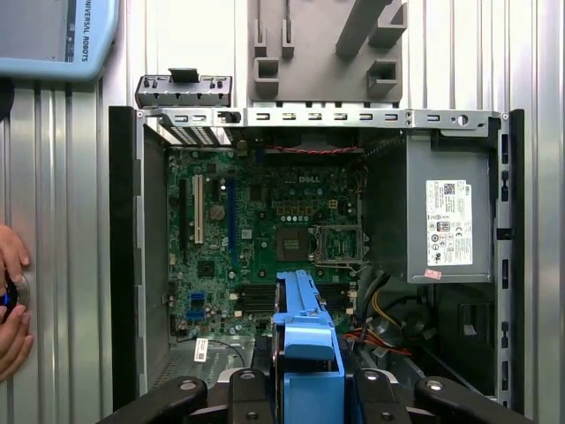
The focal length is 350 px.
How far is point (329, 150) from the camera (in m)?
0.307
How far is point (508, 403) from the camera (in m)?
0.310
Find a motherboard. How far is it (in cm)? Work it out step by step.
Position in the image: (252, 216)
Edge pixels: (170, 243), (364, 241)
Size in pixels = sqrt((364 - 170)**2 + (243 - 241)**2) = 194 px
Real size ~ 24.5 cm
Depth = focal length * real size / size in pixels = 350 * 24.5 / 194 = 44.2 cm
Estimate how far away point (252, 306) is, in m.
0.444
